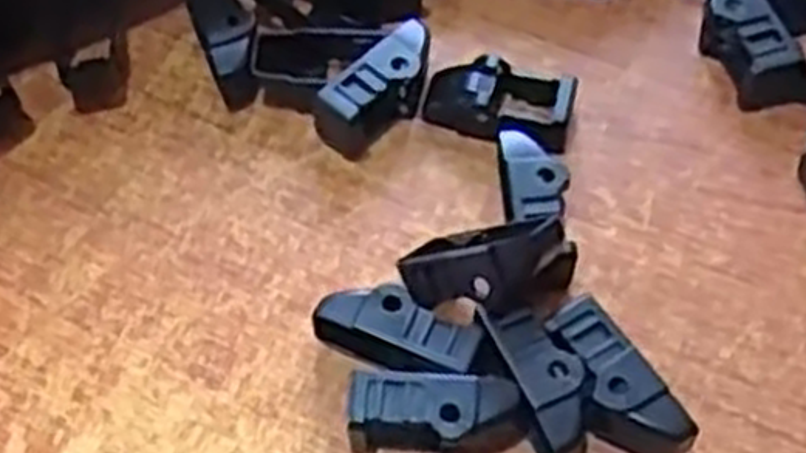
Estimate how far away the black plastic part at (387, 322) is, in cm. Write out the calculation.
Opposite edges: (319, 302), (477, 354)
Real span ≈ 5.0 cm
Apparent span = √((477 - 319)² + (354 - 302)²) = 166 px
Focal length ≈ 1180 px
Depth = focal length · real span / apparent span = 1180 · 5.0 / 166 = 35.5 cm
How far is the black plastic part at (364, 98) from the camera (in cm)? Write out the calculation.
Opposite edges: (315, 129), (429, 36)
Real span ≈ 5.0 cm
Apparent span = √((429 - 315)² + (129 - 36)²) = 147 px
Depth = focal length · real span / apparent span = 1180 · 5.0 / 147 = 40.1 cm
